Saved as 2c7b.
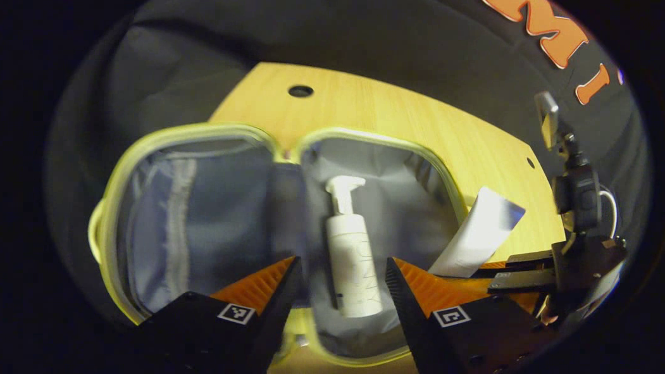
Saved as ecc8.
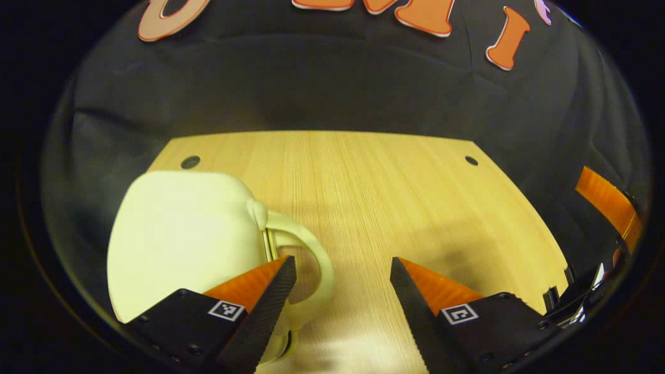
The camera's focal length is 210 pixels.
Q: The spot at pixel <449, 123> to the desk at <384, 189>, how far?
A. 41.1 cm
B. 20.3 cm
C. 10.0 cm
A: A.
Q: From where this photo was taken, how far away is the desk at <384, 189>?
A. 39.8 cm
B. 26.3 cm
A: A.
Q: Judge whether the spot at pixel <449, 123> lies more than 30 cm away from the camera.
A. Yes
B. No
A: A.
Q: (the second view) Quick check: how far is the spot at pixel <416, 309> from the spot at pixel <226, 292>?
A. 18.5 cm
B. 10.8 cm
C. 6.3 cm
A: B.
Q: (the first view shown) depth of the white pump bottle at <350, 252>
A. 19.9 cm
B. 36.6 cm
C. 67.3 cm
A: A.
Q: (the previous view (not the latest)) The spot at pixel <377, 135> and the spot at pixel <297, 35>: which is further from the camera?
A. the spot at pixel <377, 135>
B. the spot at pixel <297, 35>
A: B.
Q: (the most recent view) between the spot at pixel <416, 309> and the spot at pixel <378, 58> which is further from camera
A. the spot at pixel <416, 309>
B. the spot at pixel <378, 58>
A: B.
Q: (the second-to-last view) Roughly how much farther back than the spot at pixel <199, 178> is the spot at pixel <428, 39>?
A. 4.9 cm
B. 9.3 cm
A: B.
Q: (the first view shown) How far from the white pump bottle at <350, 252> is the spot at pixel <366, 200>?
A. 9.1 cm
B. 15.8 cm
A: A.
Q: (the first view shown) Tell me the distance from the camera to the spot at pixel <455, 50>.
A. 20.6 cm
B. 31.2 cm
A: B.
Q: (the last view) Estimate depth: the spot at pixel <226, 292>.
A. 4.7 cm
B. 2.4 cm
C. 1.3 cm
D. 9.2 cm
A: D.
